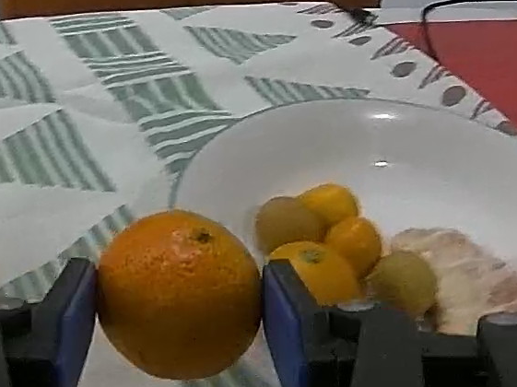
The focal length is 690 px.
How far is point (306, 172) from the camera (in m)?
0.31
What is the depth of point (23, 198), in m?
0.30
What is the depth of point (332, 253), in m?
0.24
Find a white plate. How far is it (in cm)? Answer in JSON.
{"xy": [421, 168], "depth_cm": 32.0}
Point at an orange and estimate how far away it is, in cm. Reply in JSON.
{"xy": [176, 280], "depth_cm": 13.5}
